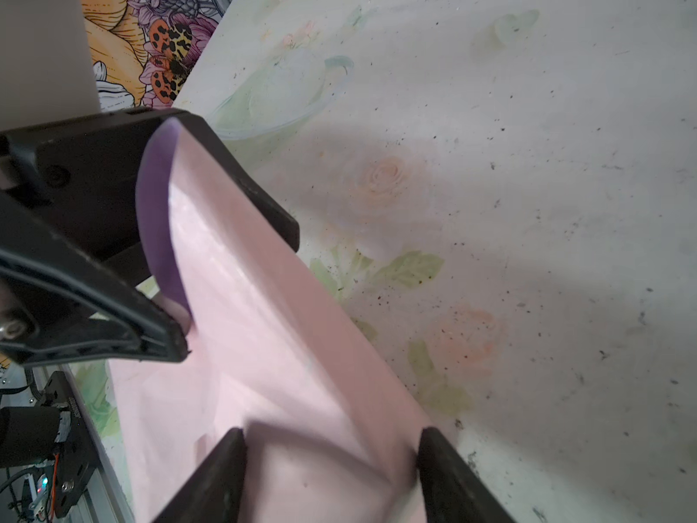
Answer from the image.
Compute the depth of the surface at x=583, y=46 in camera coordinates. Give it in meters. 0.236 m
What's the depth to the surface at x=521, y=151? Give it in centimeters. 22.6 cm
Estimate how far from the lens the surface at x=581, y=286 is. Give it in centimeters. 17.9 cm
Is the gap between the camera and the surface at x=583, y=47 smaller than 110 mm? No
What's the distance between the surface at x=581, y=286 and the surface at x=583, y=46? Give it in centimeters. 17.7 cm
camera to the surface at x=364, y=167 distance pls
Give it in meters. 0.289 m
